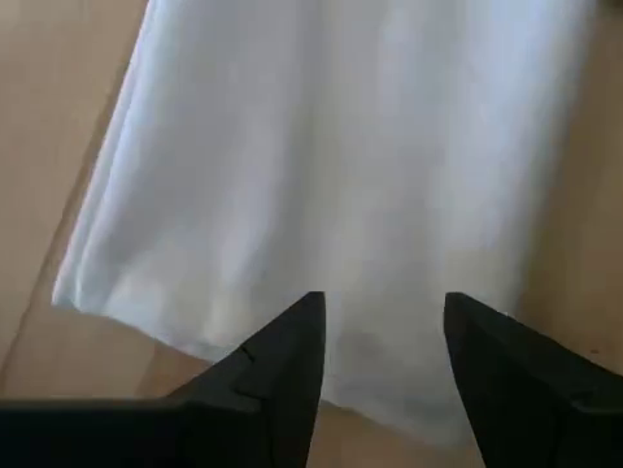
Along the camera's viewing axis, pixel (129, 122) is 5.4in out.
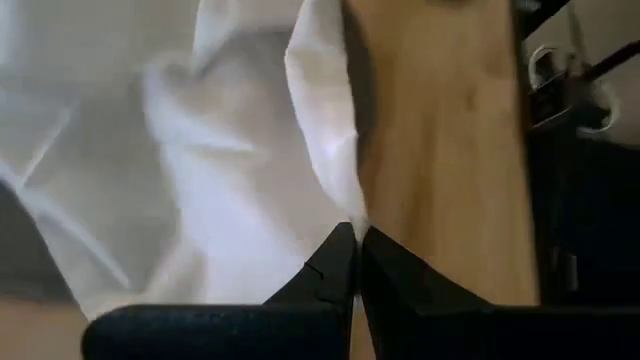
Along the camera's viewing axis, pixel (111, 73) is 8.7in out.
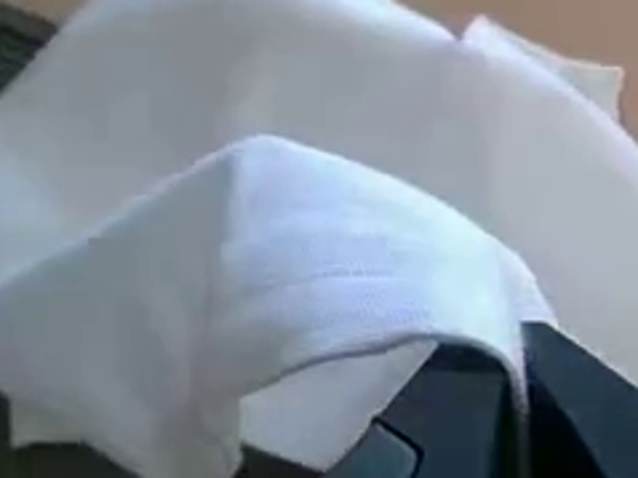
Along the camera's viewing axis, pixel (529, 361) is 3.5in out.
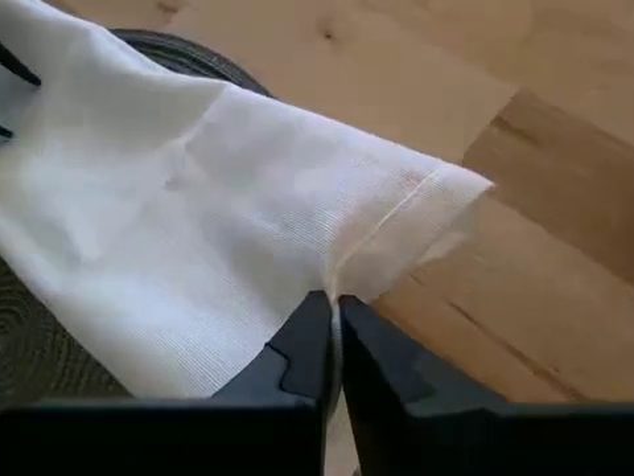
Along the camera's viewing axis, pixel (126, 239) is 7.6in out.
